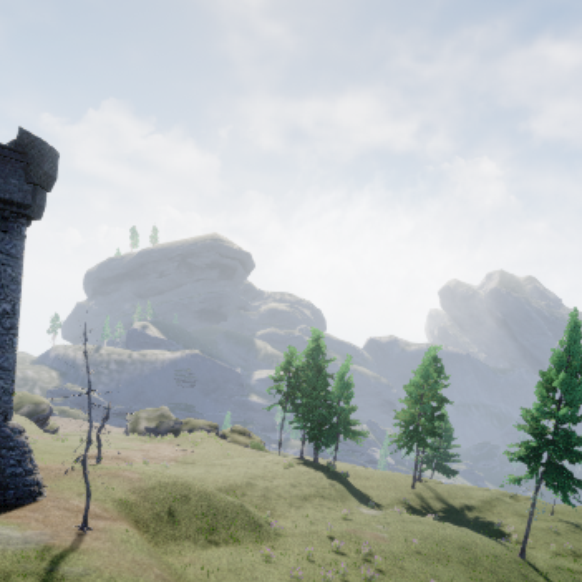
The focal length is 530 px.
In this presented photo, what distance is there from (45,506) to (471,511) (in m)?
36.1

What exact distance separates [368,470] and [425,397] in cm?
1112

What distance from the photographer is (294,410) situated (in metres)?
54.4

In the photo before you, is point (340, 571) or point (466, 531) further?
point (466, 531)

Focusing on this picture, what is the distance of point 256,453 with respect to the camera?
5312cm

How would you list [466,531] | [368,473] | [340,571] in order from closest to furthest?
[340,571] → [466,531] → [368,473]

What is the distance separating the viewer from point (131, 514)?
23343mm

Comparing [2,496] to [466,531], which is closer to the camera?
[2,496]

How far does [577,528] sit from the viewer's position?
1636 inches

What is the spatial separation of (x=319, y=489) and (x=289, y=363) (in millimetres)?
21859

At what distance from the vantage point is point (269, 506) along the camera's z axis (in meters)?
32.0

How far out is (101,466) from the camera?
1137 inches

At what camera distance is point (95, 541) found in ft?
61.5

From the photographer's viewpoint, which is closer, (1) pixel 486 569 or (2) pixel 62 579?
(2) pixel 62 579

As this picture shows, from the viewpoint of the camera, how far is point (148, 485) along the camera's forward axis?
26345 mm

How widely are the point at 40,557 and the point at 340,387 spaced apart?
33163 millimetres

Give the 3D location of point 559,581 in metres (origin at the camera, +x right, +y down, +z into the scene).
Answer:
(15.37, 16.67, 28.13)

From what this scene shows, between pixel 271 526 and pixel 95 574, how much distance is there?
1294 cm

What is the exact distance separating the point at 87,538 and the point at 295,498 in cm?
1773

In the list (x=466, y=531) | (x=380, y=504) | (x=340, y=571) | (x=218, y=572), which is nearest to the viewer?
(x=218, y=572)

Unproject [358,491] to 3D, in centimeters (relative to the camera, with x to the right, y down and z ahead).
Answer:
(555, 1658, 4114)

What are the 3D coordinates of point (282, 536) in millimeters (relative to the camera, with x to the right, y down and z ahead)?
(-445, 13329, 26655)

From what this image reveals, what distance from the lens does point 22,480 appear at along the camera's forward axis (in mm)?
21837
